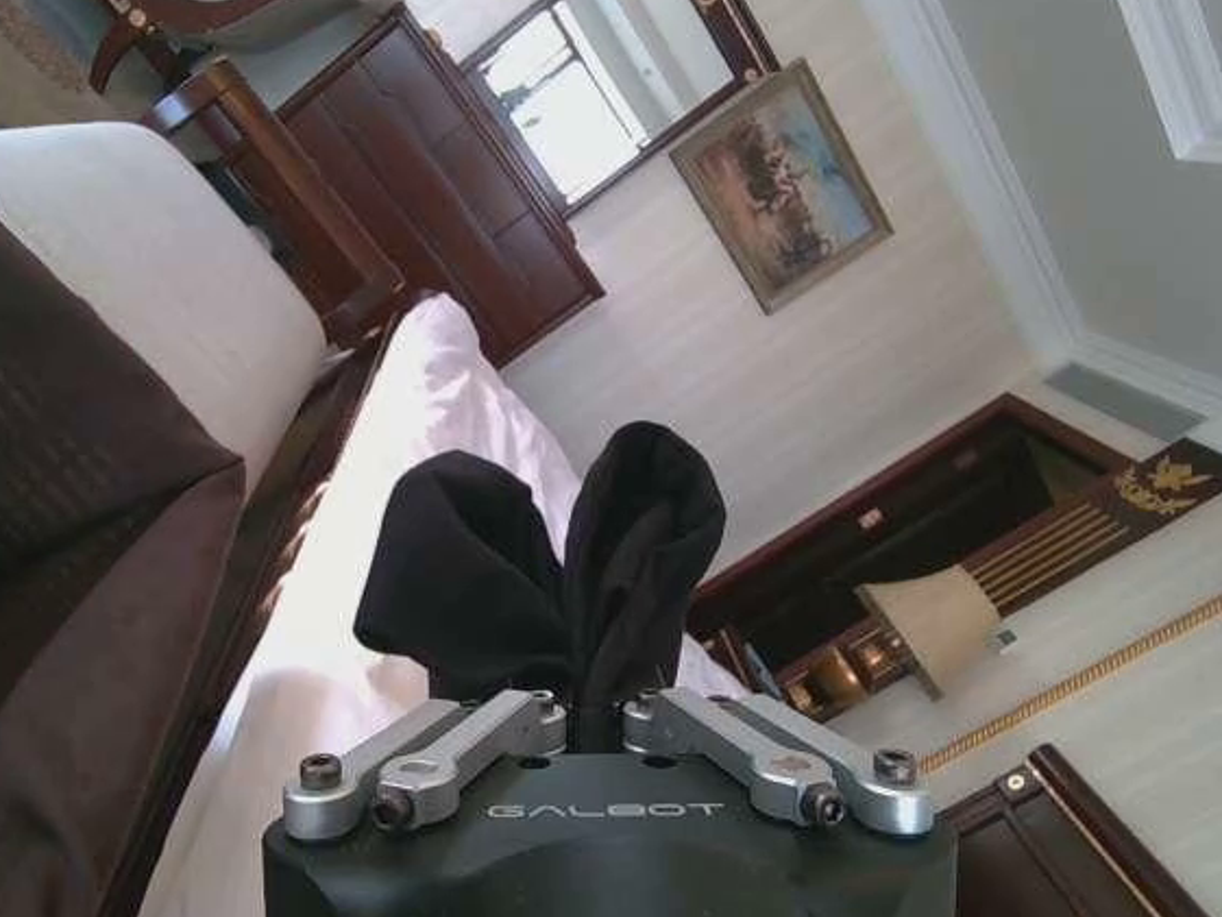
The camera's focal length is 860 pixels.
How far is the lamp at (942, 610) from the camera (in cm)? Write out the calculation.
Actual size ≈ 30.0 cm
Opposite edges: (903, 639), (978, 584)
Size in the image = √((978 − 903)² + (639 − 584)²) = 93 px
Distance from the camera = focal length × actual size / size in the image = 860 × 30.0 / 93 = 277.4 cm
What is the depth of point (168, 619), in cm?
35.5
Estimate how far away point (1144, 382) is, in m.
3.353
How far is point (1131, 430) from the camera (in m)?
3.212
